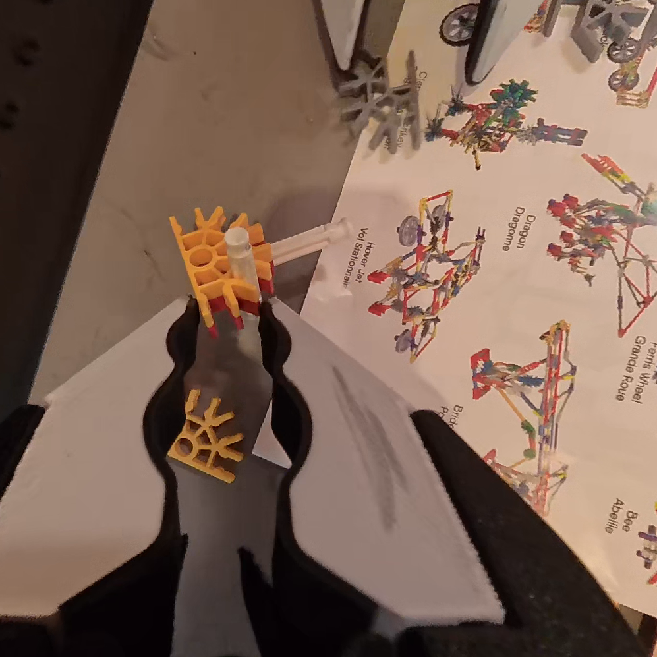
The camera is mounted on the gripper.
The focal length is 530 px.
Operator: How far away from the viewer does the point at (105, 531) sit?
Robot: 0.067 metres.
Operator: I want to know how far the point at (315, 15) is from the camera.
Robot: 0.188 metres.
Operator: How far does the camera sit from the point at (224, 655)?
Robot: 0.165 metres.
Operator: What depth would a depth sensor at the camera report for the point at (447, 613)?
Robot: 0.065 metres.
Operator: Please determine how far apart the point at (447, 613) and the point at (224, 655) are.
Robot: 0.134 metres.
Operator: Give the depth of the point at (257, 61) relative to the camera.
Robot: 0.187 metres.
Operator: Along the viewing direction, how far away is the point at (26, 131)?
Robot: 0.166 metres.
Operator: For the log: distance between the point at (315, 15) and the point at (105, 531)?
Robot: 0.181 metres.
